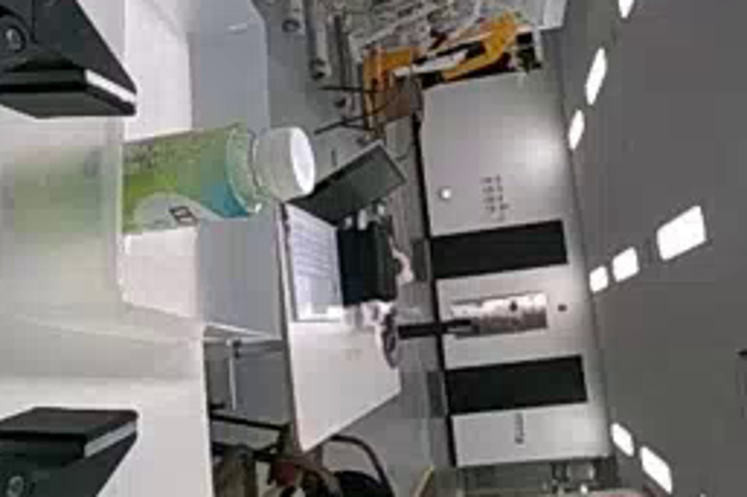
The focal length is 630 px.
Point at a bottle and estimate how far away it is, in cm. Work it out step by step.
Position in the image: (204, 175)
Edges: (126, 188), (313, 160)
Size in the image = √((313 − 126)² + (188 − 160)²) = 189 px
Real size ≈ 11.0 cm
Distance = focal length × real size / size in the image = 630 × 11.0 / 189 = 36.7 cm
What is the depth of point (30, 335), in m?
0.401
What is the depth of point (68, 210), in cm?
36.0
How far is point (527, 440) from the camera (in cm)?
704.4
